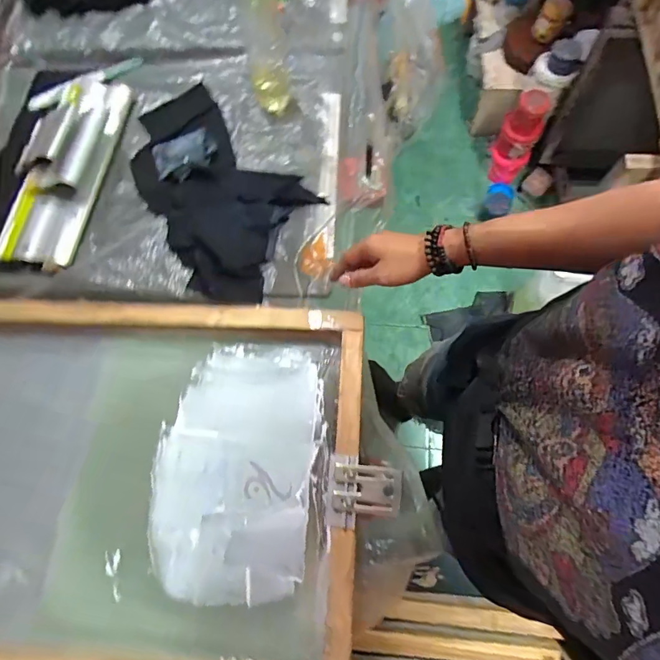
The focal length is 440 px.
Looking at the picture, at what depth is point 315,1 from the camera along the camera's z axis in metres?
0.883

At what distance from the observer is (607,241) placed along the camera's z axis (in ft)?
1.396

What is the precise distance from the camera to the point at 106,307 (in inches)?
25.12

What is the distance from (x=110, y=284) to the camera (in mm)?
684

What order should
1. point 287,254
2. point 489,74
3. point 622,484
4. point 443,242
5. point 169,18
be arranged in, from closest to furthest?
point 622,484 < point 443,242 < point 287,254 < point 169,18 < point 489,74

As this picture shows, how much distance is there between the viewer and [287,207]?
0.709m

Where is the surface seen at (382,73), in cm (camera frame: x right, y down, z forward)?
(13.8, -67.2, 116.3)

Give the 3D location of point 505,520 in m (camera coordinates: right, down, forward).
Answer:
(0.137, 0.149, 0.346)

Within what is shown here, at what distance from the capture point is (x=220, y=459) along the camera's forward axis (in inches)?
23.39

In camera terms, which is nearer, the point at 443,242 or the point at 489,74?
the point at 443,242

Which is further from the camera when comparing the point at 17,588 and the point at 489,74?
the point at 489,74

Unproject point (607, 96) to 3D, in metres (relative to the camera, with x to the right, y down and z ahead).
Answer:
(0.863, -0.725, 1.380)

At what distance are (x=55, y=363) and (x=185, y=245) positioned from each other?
0.834 ft

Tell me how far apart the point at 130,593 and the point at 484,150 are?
1.856 meters

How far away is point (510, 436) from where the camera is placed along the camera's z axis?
36.0 cm

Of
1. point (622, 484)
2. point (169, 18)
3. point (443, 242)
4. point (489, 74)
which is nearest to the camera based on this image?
point (622, 484)

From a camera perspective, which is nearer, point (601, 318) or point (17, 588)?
point (601, 318)

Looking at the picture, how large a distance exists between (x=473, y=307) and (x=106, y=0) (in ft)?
4.344

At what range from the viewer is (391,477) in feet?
1.708

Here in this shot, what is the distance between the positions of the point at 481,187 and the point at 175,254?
55.28 inches

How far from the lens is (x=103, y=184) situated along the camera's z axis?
0.747m

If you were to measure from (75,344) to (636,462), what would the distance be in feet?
2.212

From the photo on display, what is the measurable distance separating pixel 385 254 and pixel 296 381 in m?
0.215
